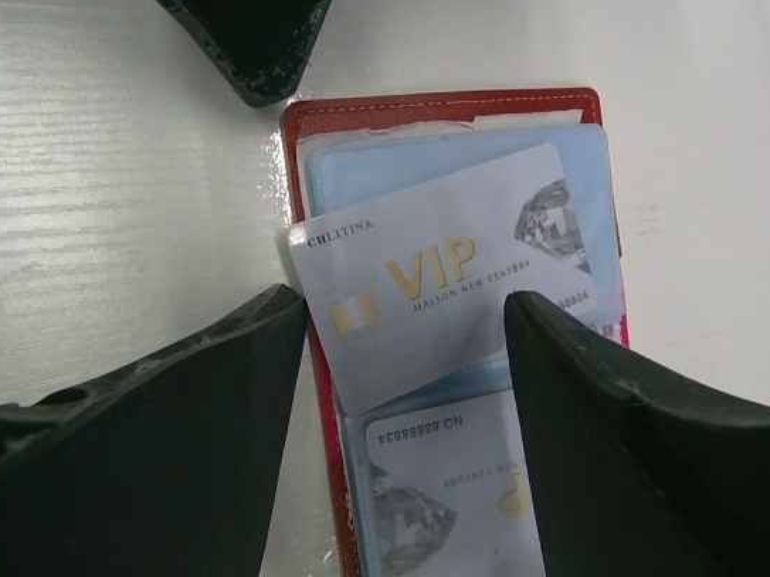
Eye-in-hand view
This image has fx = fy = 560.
Query: Am I, at my fingertips, closer than 3 cm to the red card holder at pixel column 302, row 136?
Result: nope
Query: Am I, at my fingertips, closer than 3.9 cm to the pale grey VIP credit card at pixel column 444, row 271?
Result: yep
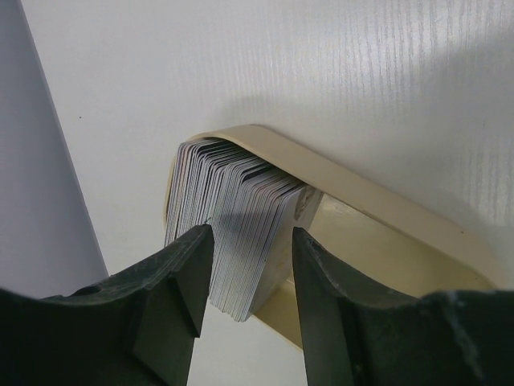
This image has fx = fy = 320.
Query: Am I, at my fingertips, closer than 4.1 cm to the tan oval dish at pixel column 377, row 201?
Result: nope
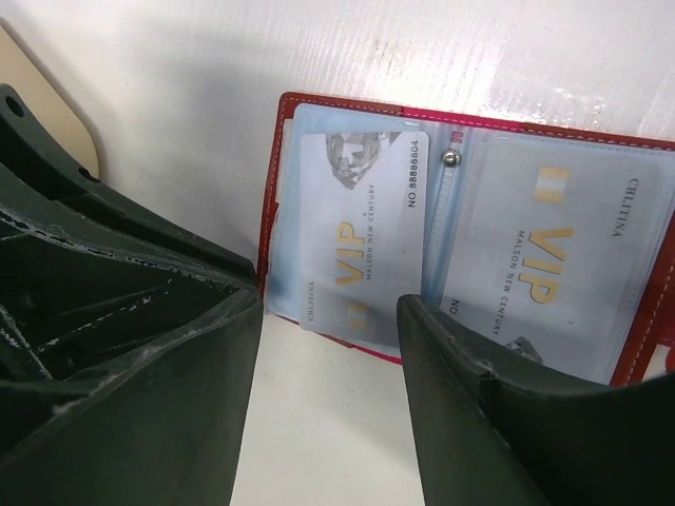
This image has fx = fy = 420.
Query: Am I, at my fingertips, closer than 5.4 cm to the straight card at pixel column 554, row 254?
Result: nope
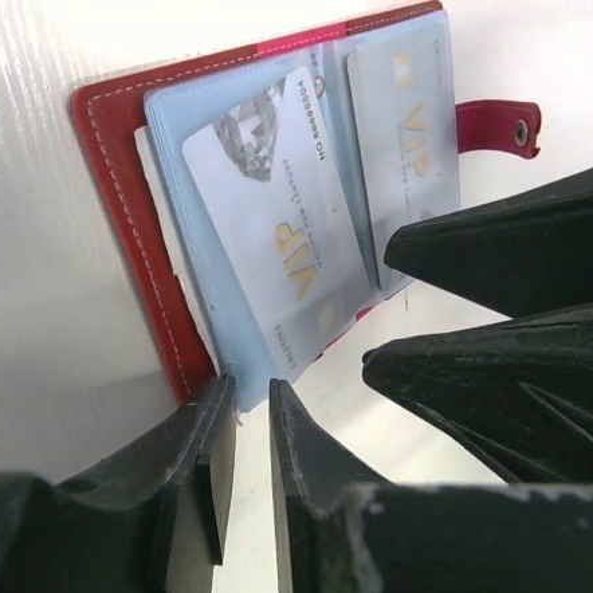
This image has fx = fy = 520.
Query: Am I, at my fingertips, closer than 5 cm to the card holder at pixel column 121, row 176?
Result: nope
